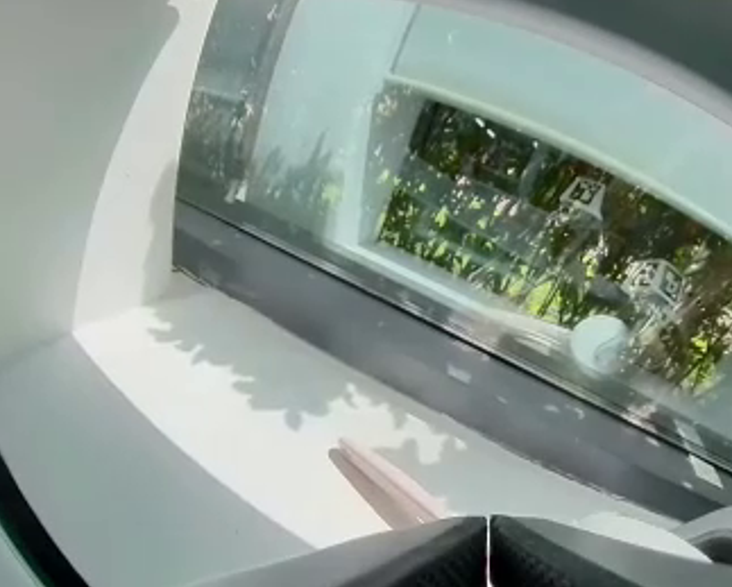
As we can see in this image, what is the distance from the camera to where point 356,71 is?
0.546m

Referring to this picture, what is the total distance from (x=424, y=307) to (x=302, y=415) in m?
0.203

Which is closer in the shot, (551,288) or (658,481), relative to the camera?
(658,481)

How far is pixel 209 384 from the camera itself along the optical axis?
1.032 feet

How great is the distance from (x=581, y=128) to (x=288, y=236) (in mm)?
443

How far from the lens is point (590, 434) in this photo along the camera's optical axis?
0.872 ft

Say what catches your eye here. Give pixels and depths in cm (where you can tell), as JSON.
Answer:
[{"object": "big window", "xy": [558, 252]}, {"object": "sunlit ledge", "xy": [196, 420], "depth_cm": 27.5}]

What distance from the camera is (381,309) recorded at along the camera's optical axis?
40.5 centimetres

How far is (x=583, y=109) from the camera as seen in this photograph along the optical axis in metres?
0.377

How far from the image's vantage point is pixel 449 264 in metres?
0.568

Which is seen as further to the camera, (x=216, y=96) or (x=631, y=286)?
(x=216, y=96)

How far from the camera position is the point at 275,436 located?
0.907 feet

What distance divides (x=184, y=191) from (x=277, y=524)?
1.970 feet

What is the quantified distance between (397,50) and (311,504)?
596mm

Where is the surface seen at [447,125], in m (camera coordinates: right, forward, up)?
(0.111, 0.508, 0.263)

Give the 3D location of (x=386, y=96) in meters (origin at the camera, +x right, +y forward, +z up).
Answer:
(0.017, 0.538, 0.317)

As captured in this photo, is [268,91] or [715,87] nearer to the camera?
[715,87]

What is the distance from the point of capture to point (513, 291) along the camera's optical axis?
516 mm
